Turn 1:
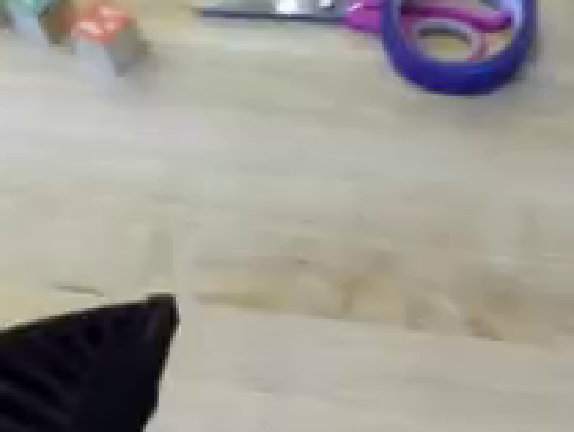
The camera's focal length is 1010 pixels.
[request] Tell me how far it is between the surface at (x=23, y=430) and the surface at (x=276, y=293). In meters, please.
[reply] 0.413
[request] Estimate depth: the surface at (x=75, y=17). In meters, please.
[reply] 0.682
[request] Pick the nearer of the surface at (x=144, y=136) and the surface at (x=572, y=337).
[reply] surface at (x=572, y=337)
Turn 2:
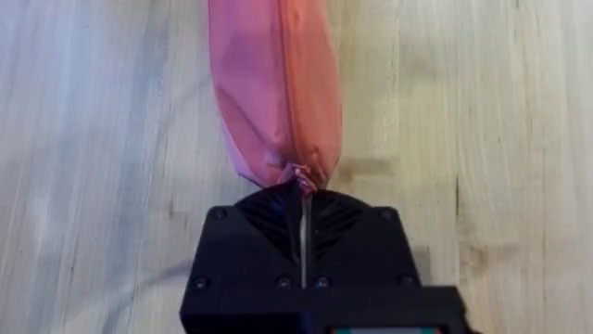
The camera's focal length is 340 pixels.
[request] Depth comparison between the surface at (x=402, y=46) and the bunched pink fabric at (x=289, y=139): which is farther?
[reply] surface at (x=402, y=46)
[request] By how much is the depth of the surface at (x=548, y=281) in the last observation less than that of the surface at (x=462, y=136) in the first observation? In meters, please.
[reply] 0.348
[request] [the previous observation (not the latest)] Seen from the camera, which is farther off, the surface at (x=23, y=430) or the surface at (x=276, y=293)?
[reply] surface at (x=276, y=293)
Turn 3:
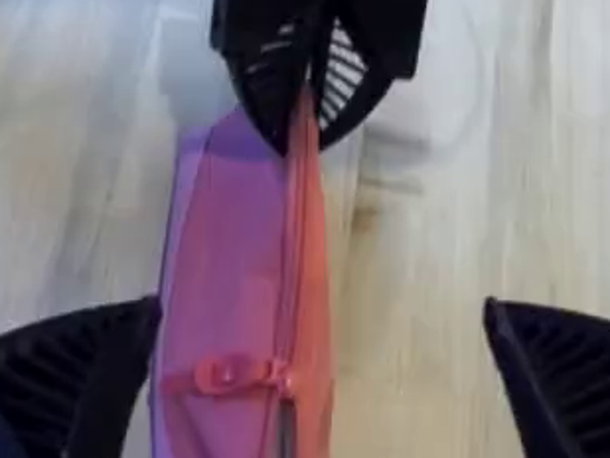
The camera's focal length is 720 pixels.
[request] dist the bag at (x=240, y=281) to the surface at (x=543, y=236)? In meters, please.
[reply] 0.245
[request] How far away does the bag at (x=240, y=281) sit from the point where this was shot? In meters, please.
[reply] 0.330
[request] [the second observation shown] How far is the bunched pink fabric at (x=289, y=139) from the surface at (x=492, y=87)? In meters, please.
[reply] 0.187
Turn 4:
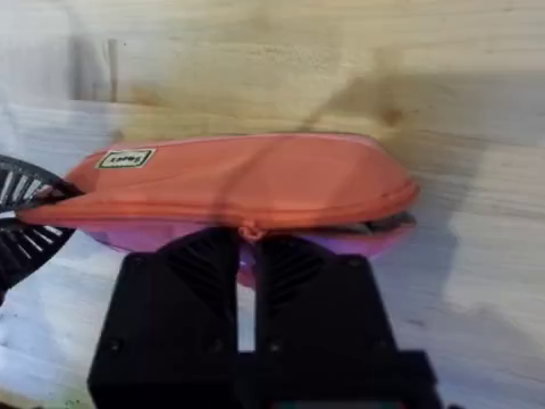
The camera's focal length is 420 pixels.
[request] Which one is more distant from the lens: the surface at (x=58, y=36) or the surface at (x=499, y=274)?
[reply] surface at (x=58, y=36)
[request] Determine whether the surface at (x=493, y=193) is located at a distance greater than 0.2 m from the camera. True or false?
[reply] True
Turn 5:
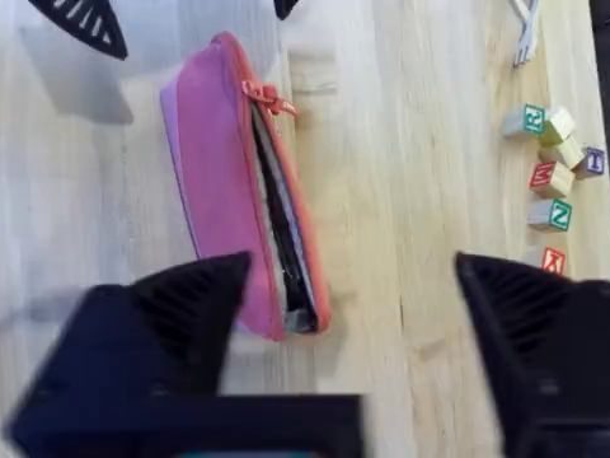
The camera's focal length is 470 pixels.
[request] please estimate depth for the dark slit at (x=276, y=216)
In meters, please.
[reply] 0.316
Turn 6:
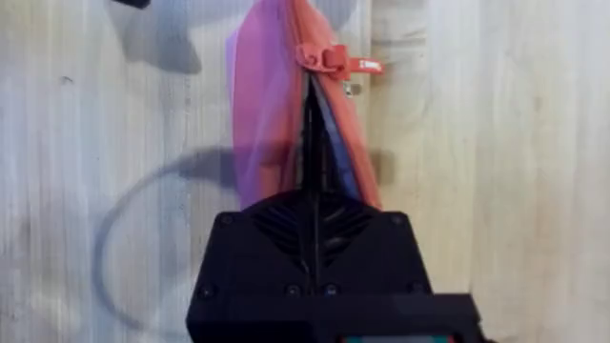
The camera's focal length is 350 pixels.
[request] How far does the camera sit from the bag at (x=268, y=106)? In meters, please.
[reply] 0.199
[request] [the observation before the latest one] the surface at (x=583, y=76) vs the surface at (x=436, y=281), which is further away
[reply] surface at (x=583, y=76)
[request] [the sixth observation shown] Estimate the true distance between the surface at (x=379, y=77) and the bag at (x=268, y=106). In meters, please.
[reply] 0.118
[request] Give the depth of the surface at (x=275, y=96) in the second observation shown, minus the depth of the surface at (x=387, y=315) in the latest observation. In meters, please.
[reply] 0.089
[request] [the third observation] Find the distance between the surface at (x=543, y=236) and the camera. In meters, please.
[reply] 0.483
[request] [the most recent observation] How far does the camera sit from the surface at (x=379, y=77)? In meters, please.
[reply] 0.278
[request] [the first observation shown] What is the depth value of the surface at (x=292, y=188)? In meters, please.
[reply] 0.593
